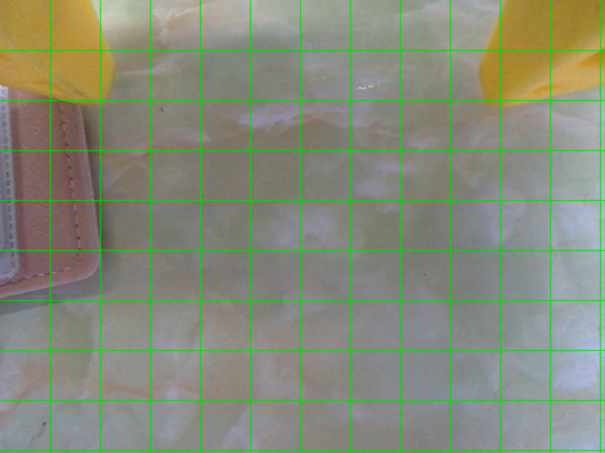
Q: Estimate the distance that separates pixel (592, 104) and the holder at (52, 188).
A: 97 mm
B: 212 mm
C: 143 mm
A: C
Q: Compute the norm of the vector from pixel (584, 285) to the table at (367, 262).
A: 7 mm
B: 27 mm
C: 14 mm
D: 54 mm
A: D
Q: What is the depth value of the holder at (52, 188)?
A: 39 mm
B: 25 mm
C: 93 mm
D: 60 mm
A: C
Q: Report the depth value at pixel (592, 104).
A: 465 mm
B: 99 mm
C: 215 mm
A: B
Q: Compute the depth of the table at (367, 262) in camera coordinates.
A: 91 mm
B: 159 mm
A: A
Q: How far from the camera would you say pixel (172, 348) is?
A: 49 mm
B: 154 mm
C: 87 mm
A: C
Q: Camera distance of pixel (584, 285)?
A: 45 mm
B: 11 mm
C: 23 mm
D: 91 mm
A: D
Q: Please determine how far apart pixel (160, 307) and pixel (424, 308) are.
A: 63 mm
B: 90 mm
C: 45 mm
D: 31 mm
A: A
